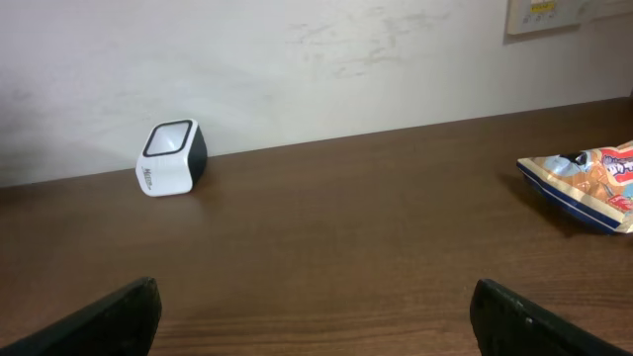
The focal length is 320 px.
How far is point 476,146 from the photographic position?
0.52m

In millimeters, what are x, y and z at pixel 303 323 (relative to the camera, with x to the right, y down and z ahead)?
(-9, 130, 283)

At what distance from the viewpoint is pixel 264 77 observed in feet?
1.91

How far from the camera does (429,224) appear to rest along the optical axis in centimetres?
37.0

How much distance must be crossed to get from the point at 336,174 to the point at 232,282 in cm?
23.8

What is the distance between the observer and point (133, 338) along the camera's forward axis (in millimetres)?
82

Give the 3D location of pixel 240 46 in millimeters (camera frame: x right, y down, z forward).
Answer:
(-126, -226, 556)

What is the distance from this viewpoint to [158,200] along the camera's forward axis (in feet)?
1.73

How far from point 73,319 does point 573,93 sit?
2.566 ft

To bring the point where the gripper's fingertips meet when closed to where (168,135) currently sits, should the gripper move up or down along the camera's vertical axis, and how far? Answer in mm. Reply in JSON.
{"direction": "up", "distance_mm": 106}

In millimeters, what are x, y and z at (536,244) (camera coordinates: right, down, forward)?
(223, 68, 318)

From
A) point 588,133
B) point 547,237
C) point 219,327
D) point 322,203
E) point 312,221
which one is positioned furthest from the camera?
point 588,133

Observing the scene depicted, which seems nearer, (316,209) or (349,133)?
(316,209)

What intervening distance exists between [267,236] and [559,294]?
295 mm

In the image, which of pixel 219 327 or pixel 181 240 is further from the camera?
pixel 181 240

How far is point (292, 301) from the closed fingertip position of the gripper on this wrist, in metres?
0.23

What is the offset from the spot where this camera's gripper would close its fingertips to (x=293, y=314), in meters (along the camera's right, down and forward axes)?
(-0.018, 0.091, 0.198)

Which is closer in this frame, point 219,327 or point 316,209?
point 219,327

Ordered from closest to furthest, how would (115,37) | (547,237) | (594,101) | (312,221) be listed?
(547,237) < (312,221) < (115,37) < (594,101)

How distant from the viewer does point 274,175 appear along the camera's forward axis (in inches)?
21.18

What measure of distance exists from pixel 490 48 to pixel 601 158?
0.979 feet

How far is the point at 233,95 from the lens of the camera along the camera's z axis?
596mm

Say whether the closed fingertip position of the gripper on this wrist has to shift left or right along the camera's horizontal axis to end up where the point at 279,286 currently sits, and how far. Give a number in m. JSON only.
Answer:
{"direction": "left", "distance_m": 0.034}

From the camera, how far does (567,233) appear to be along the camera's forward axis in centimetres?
32.3

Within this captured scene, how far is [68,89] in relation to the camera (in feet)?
1.93

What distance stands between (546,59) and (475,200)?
0.37 m

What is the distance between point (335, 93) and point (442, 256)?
37.1 centimetres
